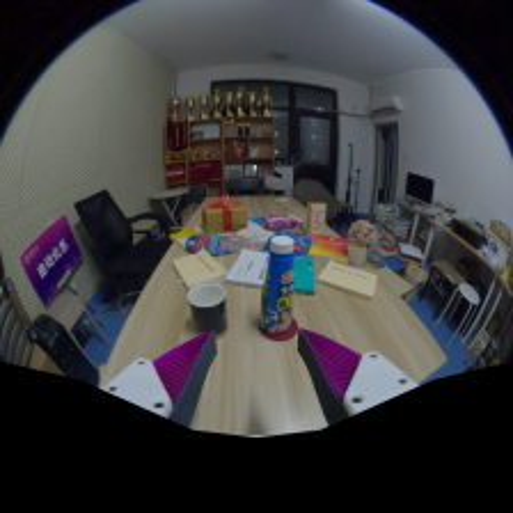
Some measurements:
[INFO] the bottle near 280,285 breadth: 1.8 in
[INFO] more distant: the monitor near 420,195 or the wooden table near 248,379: the monitor
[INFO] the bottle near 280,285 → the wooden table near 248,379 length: 7.5 in
